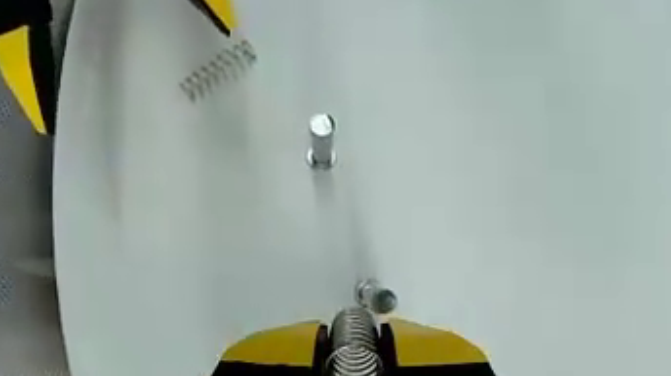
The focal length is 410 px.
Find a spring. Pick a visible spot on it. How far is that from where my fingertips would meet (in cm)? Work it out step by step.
Where the fingertips would meet: at (352, 331), depth: about 12.5 cm
Spring: at (238, 55), depth: about 26.7 cm
Ahead = object depth - fingertip depth = 26.7 - 12.5 = 14.2 cm
Right of the fingertips: about -7.2 cm
Down from the fingertips: about -12.0 cm
Straight-line distance = sqrt(ahead^2 + right^2 + down^2) = sqrt(14.2^2 + (-7.2)^2 + (-12.0)^2) = 19.9 cm
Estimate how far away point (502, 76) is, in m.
0.274
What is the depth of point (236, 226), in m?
0.232
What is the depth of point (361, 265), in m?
0.229
